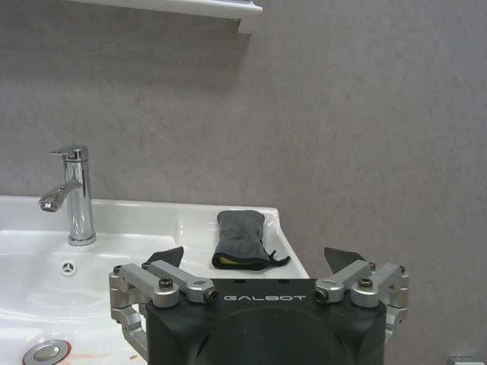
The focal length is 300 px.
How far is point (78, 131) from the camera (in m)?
0.60
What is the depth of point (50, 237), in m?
0.59
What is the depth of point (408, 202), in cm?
70.6
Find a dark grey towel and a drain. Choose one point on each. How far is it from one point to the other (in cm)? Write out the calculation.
Dark grey towel: pixel (239, 251), depth ≈ 51.1 cm
Drain: pixel (48, 353), depth ≈ 46.8 cm
Gap in the image plane ≈ 34.1 cm
Depth gap = 51.1 − 46.8 = 4.3 cm
Straight-line distance = √(gap in the image plane² + depth gap²) = √(34.1² + 4.3²) = 34.4 cm
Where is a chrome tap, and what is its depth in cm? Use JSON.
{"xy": [74, 189], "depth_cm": 52.5}
